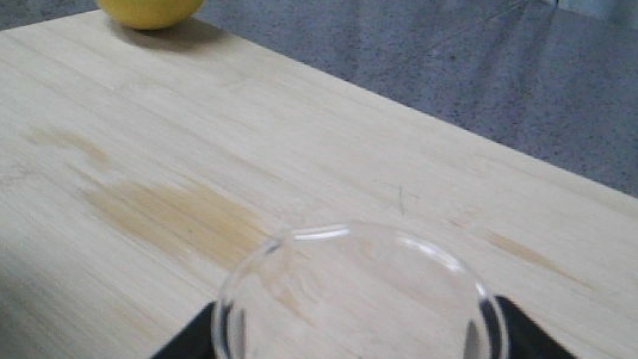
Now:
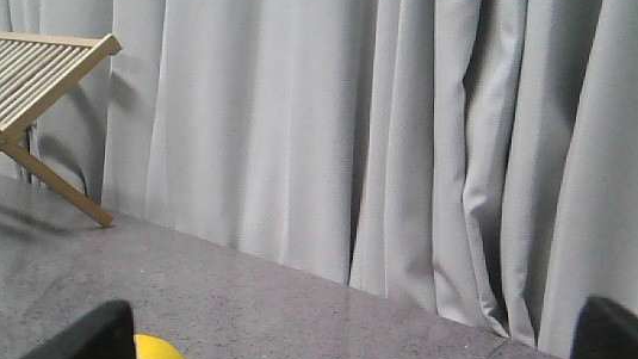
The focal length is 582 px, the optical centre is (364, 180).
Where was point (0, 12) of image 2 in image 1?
out of view
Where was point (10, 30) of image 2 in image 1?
out of view
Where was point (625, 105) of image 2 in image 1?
out of view
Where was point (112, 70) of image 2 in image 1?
out of view
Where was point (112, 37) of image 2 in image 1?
out of view
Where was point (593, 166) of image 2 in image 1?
out of view
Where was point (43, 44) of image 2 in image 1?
out of view
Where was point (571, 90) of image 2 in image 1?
out of view
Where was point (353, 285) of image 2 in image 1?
out of view
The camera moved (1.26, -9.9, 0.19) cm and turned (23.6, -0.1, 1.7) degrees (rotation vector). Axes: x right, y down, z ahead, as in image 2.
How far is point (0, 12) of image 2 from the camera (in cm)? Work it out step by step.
Match in image 1: out of view, so can't triangulate
Estimated depth ≈ 105.0 cm
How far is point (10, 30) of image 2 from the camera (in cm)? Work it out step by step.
Match in image 1: out of view, so can't triangulate
Estimated depth ≈ 105.8 cm
